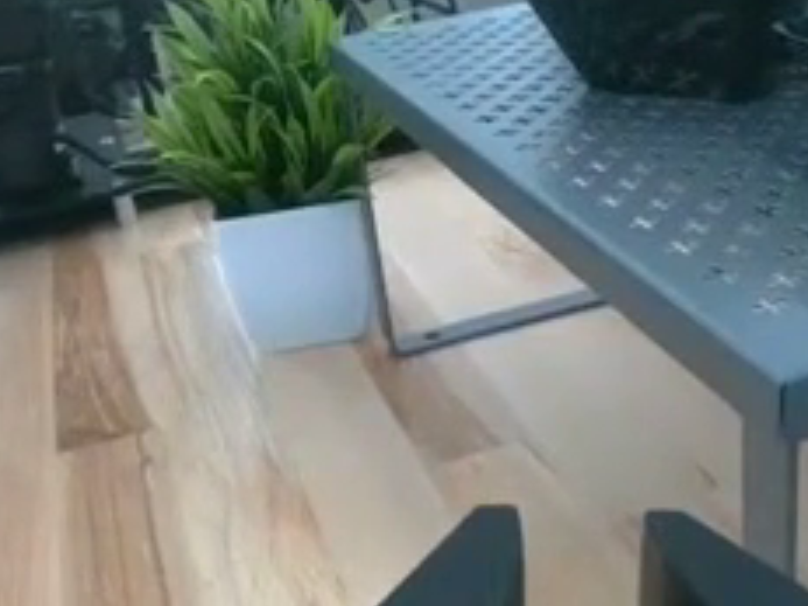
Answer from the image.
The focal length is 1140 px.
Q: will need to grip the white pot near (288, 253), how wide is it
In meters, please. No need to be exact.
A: 0.06 meters
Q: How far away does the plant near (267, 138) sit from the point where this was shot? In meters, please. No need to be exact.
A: 0.47 meters
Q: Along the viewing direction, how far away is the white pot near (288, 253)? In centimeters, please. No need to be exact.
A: 49 centimeters
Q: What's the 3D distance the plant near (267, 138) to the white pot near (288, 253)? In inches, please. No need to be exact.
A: 2 inches
